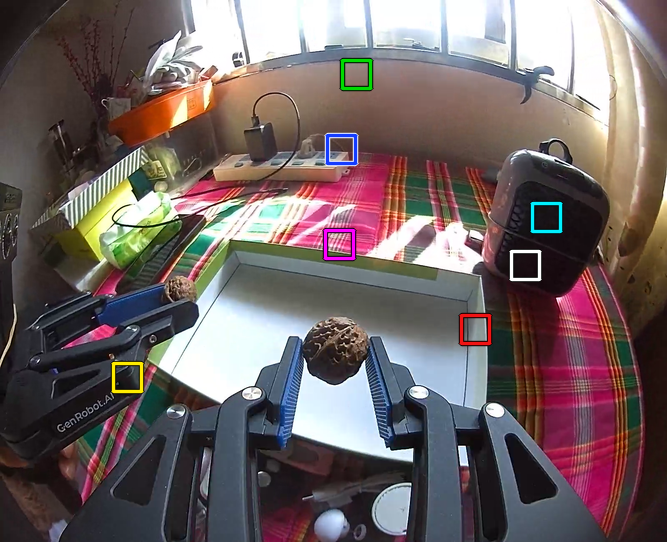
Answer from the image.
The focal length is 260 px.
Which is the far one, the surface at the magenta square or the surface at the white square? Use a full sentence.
In terms of distance to the camera, between the surface at the magenta square and the surface at the white square the larger belongs to the surface at the magenta square.
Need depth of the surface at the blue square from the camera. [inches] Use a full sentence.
Along the camera's viewing axis, the surface at the blue square is 18.4 in out.
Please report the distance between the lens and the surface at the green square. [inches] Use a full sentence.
The camera is separated from the surface at the green square by 14.8 in.
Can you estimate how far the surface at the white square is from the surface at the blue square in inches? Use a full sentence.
The distance from the surface at the blue square to the surface at the white square is 16.0 in.
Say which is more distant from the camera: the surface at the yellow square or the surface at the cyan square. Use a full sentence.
Between the surface at the yellow square and the surface at the cyan square, the object deeper in the scene is the surface at the cyan square.
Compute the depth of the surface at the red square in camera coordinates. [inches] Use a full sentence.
The estimated depth of the surface at the red square from the camera is 6.8 in.
